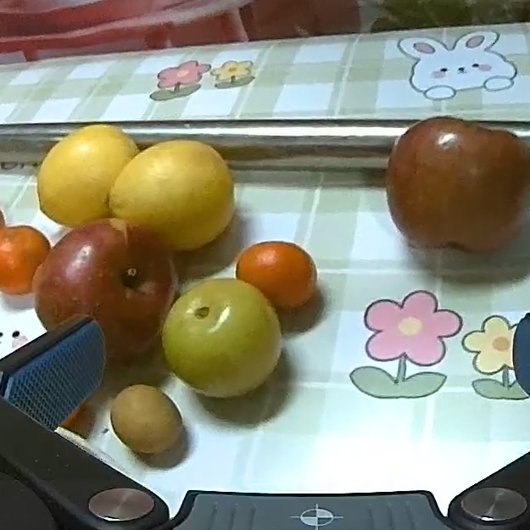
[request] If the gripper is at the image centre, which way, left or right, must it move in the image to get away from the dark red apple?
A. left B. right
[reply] A
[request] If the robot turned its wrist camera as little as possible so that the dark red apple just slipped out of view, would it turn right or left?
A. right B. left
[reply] B
